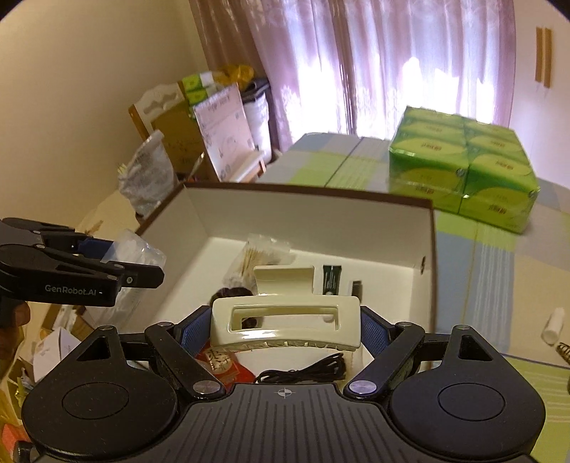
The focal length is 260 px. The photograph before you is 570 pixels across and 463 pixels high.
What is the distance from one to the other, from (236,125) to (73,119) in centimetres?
92.9

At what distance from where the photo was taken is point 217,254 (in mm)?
402

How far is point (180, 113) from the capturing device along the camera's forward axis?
0.93m

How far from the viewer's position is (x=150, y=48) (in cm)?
118.0

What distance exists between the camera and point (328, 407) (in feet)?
0.17

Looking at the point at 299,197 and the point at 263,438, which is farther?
the point at 299,197

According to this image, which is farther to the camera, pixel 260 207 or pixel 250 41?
pixel 250 41

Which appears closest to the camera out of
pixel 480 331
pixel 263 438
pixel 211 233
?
pixel 263 438

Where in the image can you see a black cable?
[306,372]

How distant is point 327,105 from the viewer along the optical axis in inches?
51.72

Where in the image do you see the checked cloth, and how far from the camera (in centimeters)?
(492, 270), 28.4 centimeters

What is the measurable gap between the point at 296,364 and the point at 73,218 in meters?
1.54

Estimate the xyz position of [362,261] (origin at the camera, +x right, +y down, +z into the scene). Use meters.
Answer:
(0.108, 0.019, 0.340)

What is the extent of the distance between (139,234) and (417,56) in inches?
53.67

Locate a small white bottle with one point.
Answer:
[554, 326]

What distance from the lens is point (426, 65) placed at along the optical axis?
0.91 metres

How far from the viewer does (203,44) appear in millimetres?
1343

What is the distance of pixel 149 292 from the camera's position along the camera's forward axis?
0.33m

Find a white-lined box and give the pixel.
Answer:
(426,235)

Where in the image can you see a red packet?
[222,361]

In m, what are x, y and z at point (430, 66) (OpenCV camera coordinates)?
(0.718, -0.868, 0.904)

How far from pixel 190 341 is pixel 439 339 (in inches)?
3.75
